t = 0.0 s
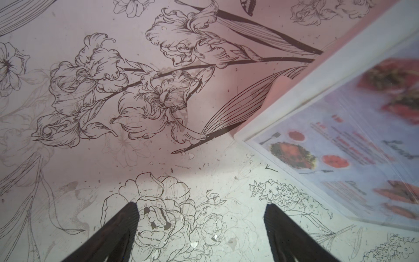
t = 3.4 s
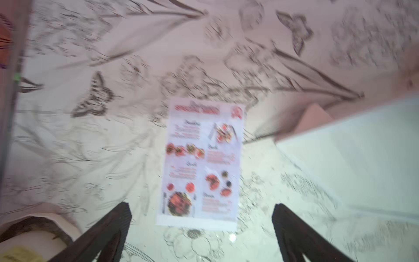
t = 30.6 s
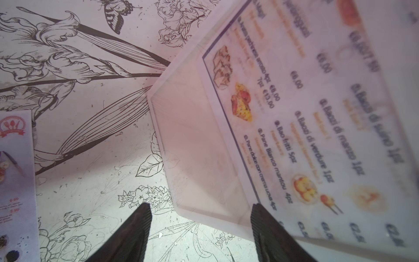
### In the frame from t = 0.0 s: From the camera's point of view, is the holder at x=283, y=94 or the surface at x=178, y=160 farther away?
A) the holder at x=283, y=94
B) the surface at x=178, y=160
B) the surface at x=178, y=160

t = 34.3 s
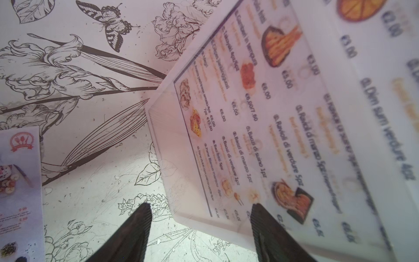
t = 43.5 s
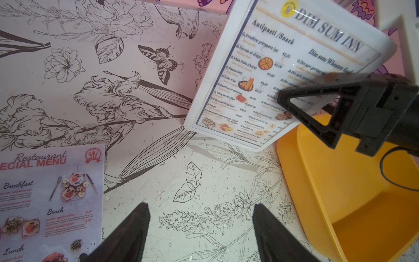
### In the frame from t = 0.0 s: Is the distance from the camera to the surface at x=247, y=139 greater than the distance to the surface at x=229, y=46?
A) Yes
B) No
B) No

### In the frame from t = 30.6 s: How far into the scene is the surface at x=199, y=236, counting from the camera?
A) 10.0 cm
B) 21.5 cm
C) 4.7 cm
B) 21.5 cm

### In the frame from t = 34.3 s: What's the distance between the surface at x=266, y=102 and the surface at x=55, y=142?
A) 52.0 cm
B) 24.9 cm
B) 24.9 cm

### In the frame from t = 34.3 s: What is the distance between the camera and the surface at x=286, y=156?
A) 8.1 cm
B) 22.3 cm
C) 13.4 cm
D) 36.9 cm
A) 8.1 cm

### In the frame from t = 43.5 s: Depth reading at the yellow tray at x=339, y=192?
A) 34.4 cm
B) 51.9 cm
A) 34.4 cm

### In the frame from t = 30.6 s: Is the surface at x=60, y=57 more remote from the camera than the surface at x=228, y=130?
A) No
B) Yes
B) Yes

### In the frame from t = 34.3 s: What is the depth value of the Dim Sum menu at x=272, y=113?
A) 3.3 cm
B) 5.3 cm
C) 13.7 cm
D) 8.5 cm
D) 8.5 cm

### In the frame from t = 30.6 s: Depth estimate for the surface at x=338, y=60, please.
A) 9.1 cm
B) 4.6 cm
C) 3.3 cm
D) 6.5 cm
D) 6.5 cm

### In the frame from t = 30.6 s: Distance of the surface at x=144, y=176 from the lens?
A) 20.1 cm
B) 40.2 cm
A) 20.1 cm

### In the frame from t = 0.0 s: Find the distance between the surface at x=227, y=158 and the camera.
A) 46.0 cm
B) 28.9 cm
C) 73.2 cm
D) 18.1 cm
D) 18.1 cm

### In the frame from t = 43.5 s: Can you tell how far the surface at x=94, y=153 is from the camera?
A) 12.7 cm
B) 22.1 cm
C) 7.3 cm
B) 22.1 cm

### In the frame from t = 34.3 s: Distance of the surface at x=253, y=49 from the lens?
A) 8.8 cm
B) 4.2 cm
A) 8.8 cm

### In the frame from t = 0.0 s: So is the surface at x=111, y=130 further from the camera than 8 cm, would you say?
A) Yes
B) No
A) Yes

